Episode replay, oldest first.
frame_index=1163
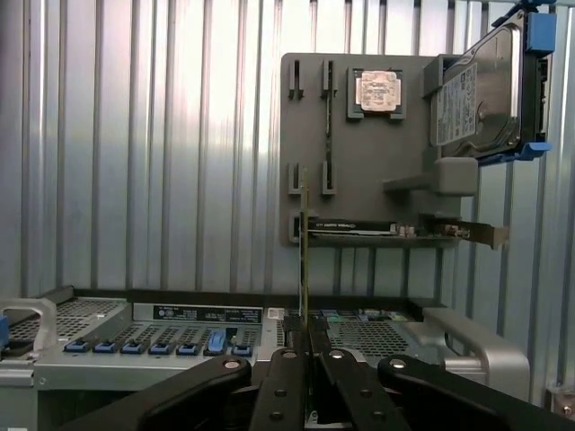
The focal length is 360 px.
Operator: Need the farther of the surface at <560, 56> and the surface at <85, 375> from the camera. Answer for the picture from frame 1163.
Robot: surface at <560, 56>
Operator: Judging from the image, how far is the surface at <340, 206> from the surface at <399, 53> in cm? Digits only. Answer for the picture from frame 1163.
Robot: 18.9
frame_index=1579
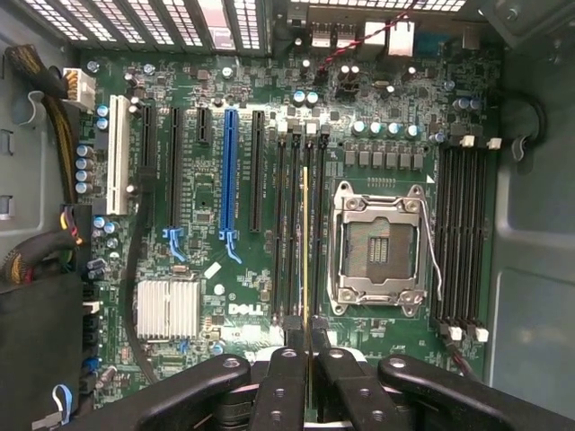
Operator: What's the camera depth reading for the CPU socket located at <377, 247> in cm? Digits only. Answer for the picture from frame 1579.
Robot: 27.1
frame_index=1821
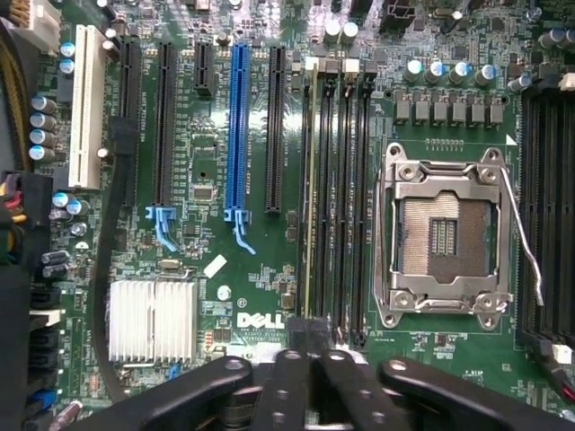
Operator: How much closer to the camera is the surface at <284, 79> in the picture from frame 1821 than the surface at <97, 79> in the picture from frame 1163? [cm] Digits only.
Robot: 20.2
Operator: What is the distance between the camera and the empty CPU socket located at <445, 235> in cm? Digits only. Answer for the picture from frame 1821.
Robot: 19.6
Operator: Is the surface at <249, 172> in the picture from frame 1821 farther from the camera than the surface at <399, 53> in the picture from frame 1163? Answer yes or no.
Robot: No
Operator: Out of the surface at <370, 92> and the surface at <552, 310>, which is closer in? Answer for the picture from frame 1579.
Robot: surface at <552, 310>
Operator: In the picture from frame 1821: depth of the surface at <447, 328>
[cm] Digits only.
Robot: 19.8
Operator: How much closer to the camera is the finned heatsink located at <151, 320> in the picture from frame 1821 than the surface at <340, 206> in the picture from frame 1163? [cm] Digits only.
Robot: 20.8
